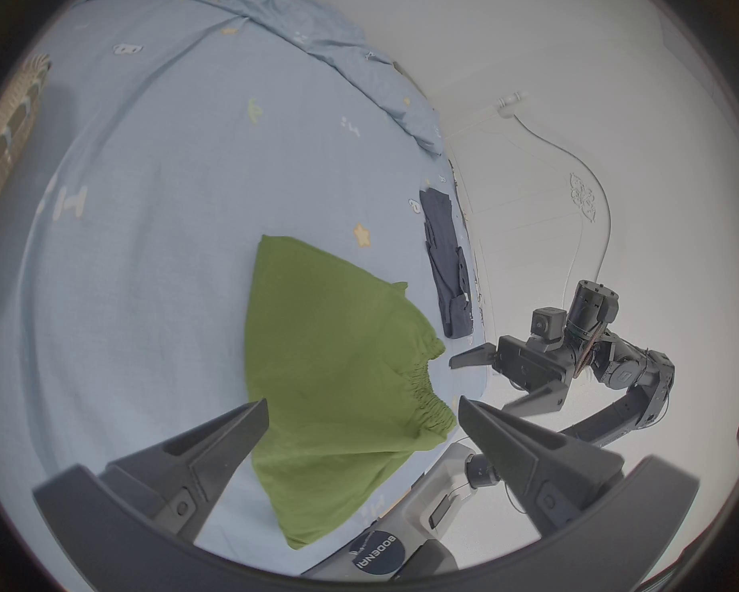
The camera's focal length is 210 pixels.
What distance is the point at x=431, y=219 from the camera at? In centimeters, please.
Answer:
52.6 centimeters
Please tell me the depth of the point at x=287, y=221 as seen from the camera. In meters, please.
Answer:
0.207 meters
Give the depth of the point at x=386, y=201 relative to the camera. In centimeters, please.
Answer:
37.5 centimeters
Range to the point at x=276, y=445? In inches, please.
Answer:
4.5 inches
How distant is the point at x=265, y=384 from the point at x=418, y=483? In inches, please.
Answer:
15.7 inches
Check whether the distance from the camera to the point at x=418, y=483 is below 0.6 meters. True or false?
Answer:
true
